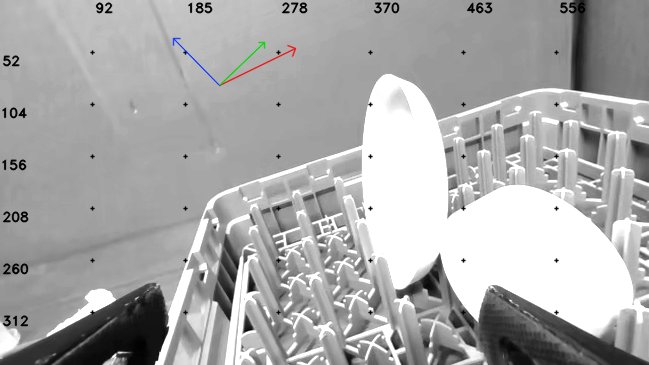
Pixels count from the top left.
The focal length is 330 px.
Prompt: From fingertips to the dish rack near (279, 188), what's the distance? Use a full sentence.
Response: Measured from the fingertips, the dish rack near (279, 188) is 14.1 inches away.

